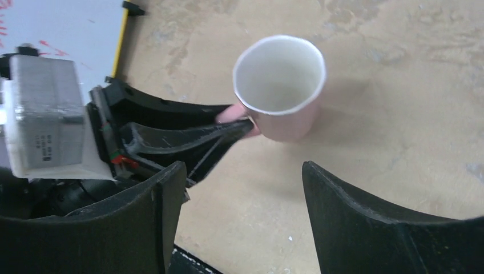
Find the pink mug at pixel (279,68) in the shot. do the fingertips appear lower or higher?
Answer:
The fingertips are lower in the shot.
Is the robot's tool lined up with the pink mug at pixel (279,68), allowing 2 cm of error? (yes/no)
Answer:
No
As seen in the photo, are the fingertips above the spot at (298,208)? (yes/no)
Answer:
Yes.
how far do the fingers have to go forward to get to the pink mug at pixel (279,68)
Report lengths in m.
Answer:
0.131 m along the approach axis.
